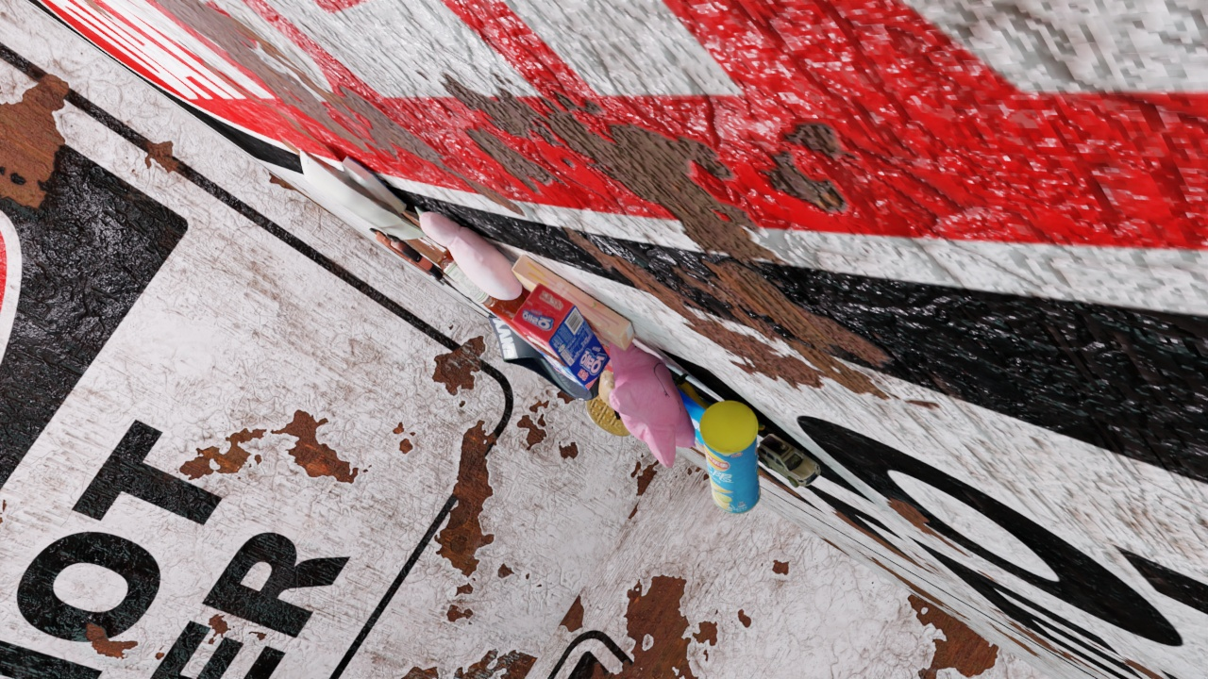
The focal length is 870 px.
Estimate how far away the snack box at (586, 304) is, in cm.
105.0
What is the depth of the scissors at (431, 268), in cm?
124.3
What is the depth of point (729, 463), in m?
1.103
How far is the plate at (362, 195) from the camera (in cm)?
128.7
